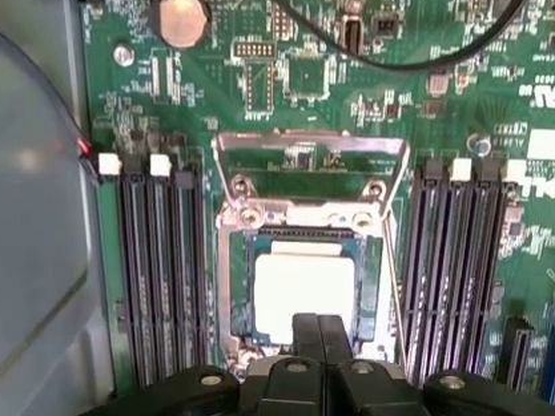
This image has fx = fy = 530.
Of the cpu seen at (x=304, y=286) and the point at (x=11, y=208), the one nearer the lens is the point at (x=11, y=208).
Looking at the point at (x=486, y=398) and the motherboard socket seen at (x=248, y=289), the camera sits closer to the point at (x=486, y=398).
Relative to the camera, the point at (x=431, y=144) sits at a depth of 210 mm.
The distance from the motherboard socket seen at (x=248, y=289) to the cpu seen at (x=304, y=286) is 25 mm.
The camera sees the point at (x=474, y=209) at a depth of 214 mm.
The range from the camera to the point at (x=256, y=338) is 239 mm.
